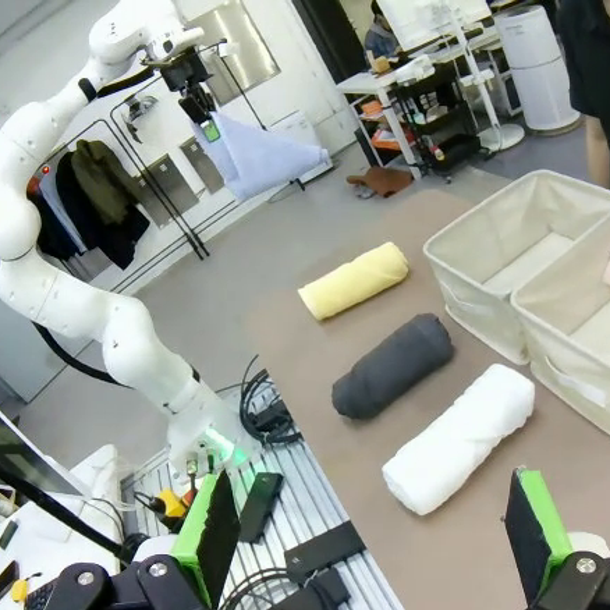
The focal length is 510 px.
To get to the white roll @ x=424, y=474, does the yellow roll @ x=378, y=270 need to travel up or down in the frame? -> Down.
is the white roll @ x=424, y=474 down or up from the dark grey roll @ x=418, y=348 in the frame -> Down.
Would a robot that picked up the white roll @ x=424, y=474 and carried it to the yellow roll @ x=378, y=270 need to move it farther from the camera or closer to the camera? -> Farther.
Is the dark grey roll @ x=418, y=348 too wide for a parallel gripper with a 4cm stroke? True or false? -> True.
